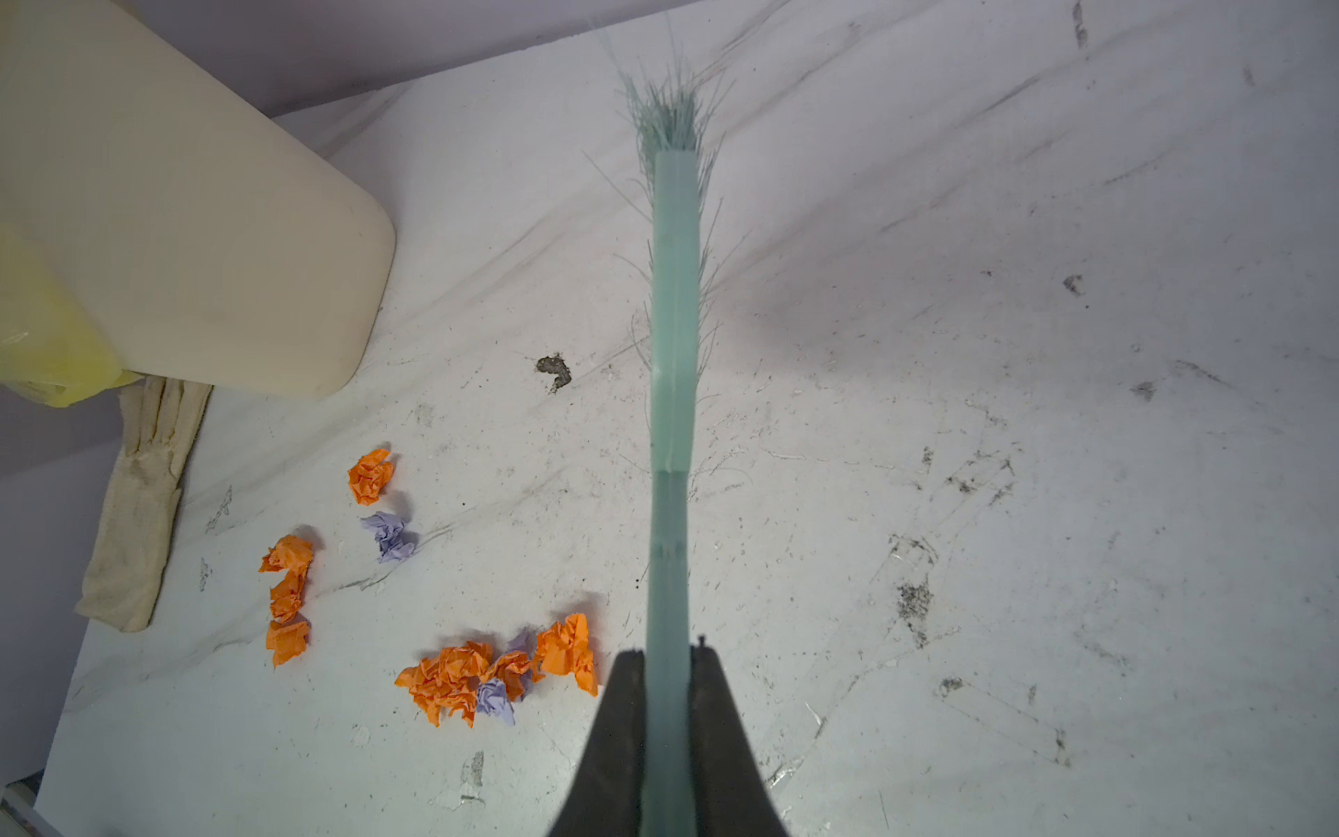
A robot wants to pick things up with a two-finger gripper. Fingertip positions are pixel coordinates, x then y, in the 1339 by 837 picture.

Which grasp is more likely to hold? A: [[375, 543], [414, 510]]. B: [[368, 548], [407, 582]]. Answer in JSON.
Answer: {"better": "A", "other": "slips"}

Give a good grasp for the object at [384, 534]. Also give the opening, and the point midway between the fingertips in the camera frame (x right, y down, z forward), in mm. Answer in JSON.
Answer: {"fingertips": [[390, 585], [402, 490]], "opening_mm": 64, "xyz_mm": [-198, 92, 350]}

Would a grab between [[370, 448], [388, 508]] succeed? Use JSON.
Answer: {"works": true}

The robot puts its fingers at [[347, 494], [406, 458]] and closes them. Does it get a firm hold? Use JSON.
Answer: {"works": true}

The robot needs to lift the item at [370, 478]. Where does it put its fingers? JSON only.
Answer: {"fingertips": [[345, 498], [409, 455]]}

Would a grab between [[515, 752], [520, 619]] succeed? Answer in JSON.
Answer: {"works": true}

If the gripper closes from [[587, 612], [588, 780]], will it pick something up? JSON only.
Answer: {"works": false, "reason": "slips"}

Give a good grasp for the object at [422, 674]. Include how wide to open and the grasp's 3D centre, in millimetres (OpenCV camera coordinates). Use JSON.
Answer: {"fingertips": [[507, 634], [518, 739]], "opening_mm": 56, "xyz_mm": [-93, 164, 294]}

